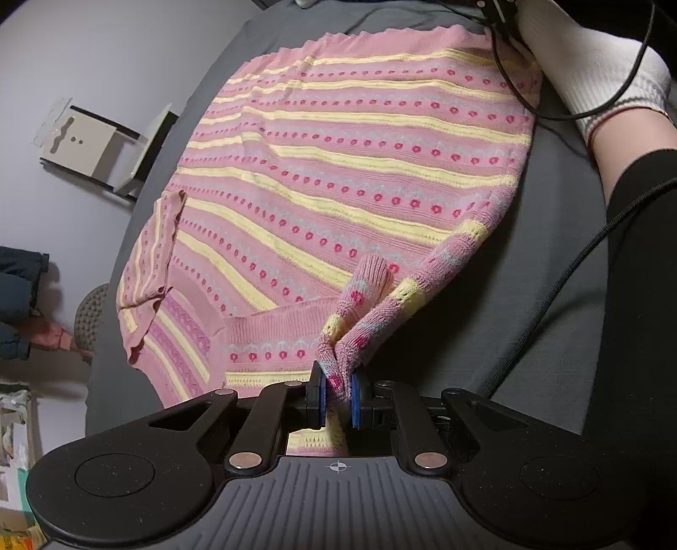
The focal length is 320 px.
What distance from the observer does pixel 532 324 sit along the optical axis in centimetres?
14.3

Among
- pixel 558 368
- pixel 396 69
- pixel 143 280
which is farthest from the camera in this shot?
pixel 143 280

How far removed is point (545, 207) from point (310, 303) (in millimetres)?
164

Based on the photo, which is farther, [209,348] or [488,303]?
[209,348]

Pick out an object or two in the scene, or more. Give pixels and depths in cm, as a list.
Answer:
- grey sheet (529, 305): 14.7 cm

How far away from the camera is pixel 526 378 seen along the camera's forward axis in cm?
13.8

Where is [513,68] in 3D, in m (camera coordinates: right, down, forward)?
(0.131, -0.168, 0.162)

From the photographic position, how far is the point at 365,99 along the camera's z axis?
24.4cm

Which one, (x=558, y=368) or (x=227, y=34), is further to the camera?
(x=227, y=34)

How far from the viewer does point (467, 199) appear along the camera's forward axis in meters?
0.17

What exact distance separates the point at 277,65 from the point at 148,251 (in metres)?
0.34

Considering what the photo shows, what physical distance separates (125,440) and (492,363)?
16.2cm

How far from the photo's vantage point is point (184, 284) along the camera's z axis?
1.101 feet

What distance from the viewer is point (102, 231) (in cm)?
135.4

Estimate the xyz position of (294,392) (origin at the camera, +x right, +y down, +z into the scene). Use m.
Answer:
(-0.014, 0.033, 0.103)

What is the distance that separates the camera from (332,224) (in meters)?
0.22

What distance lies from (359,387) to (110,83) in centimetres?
208.8

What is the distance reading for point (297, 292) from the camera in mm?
228
